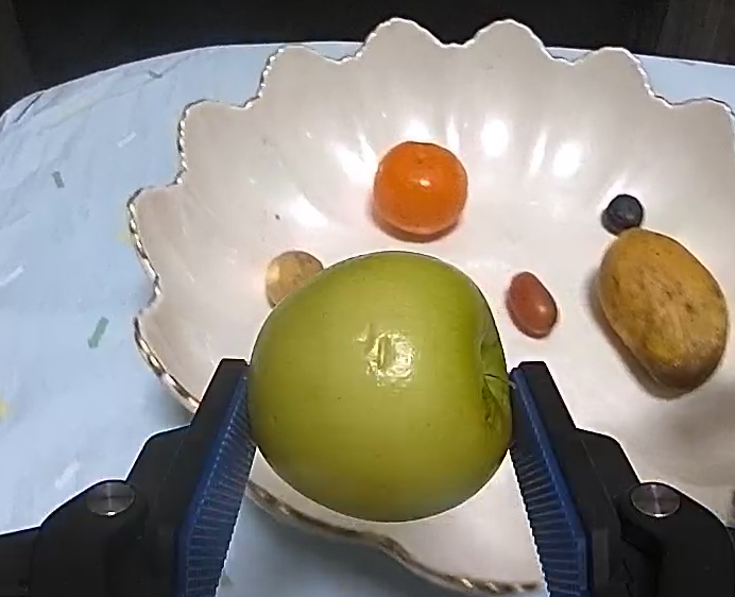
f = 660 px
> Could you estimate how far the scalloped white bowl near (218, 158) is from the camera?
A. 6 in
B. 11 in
B. 11 in
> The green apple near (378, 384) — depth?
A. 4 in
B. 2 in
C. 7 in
A. 4 in
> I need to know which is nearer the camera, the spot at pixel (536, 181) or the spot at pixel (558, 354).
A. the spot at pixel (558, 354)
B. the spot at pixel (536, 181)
A. the spot at pixel (558, 354)
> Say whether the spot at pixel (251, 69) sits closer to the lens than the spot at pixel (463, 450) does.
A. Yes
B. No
B. No
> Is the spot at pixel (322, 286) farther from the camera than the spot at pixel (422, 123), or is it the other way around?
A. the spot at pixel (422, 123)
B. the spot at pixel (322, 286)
A. the spot at pixel (422, 123)
